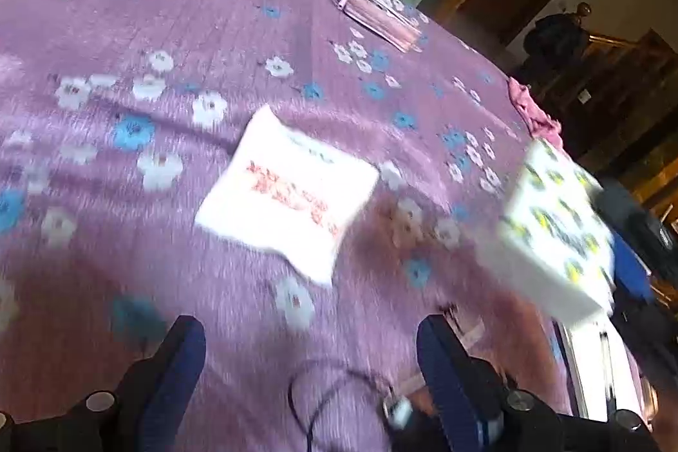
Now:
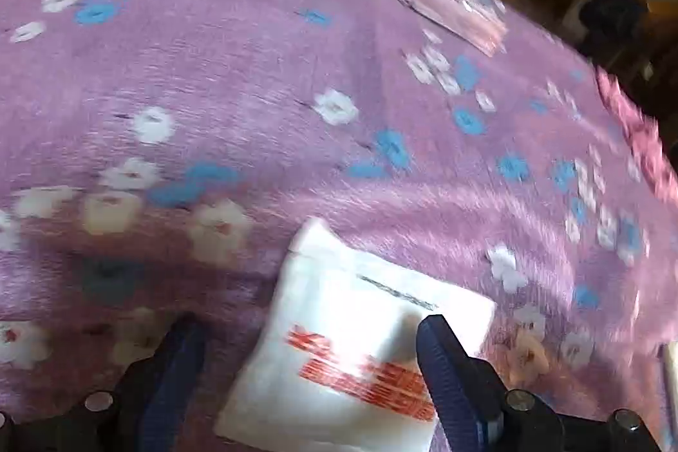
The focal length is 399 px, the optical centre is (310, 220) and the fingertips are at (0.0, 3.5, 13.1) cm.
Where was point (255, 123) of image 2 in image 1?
[226, 69]
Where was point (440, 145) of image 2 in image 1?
[349, 98]
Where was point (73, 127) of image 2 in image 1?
[109, 53]
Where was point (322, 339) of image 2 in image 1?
[265, 169]
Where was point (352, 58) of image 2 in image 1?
[293, 40]
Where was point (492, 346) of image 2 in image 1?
[377, 215]
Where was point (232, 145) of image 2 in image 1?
[210, 78]
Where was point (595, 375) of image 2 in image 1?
[464, 254]
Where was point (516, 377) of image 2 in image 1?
[398, 240]
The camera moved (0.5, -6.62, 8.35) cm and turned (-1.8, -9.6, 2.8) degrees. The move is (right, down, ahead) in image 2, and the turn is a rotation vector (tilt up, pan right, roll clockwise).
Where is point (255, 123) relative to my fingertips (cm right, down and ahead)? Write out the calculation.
Match in image 1: (226, 69)
Lens distortion: too large to triangulate
Depth ≈ 17.6 cm
Right of the camera = (x - centre x) · depth / focal length = (255 - 310) · 17.6 / 399 = -2.4 cm
Down from the camera = (y - centre y) · depth / focal length = (123 - 220) · 17.6 / 399 = -4.3 cm
From the fingertips = (right, down, depth) - fingertips = (-2.4, -4.3, 17.6) - (0.0, 3.5, 13.1) = (-2.4, -7.8, 4.5) cm
Would closing now pinch that exact spot? no
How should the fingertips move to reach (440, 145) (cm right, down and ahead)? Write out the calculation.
Match in image 1: (349, 98)
Lens distortion: small
With the camera's turn undone = (349, 98) rotated by (1.8, 9.6, -2.8) degrees = (412, 77)
Parallax in y = 77 - 145 = -68 px
Pixels from centre = 77 - 220 = -143 px
Depth = (focal length · move down - pixels from centre · move ahead) / parallax = (399 · (-6.62) - (-143) · 8.35) / (-68) = (-2641.38 - (-1194.05)) / (-68) = -1447.33 / (-68) = 21.3 cm
Right of the camera ≈ 7.3 cm
Down from the camera ≈ -4.2 cm
From the fingertips = (right, down, depth) - fingertips = (7.3, -4.2, 21.3) - (0.0, 3.5, 13.1) = (7.3, -7.7, 8.2) cm
Would closing now pinch that exact spot? no
